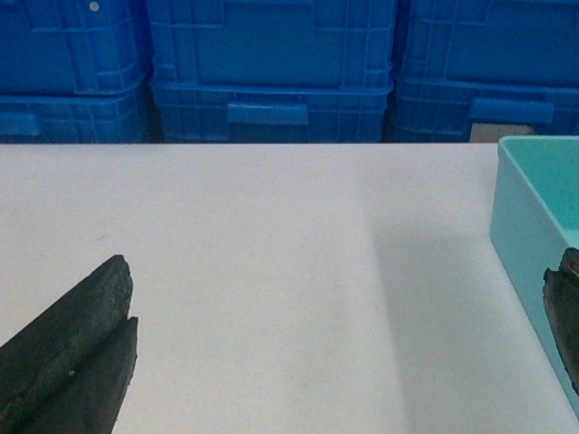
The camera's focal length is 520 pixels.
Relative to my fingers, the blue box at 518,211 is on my right.
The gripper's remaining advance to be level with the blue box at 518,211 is 25 centimeters.
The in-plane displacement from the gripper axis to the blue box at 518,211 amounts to 17 centimeters right and 18 centimeters down.
